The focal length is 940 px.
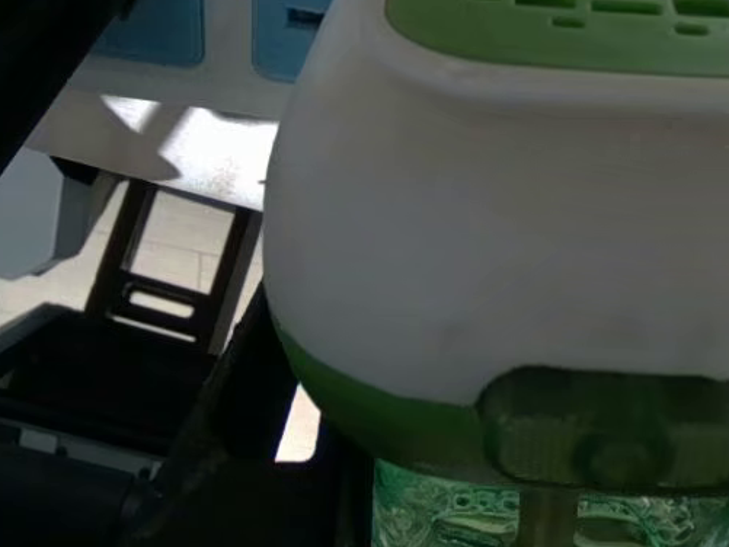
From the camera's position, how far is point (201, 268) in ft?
2.795

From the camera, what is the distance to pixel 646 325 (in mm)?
64

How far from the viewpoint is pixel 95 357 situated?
73.5 cm

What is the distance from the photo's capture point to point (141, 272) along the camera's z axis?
845 millimetres

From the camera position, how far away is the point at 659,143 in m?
0.061

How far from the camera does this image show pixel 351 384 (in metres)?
0.074

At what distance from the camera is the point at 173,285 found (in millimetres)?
828

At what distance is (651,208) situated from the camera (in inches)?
2.42

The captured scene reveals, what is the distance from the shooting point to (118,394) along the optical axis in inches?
27.33
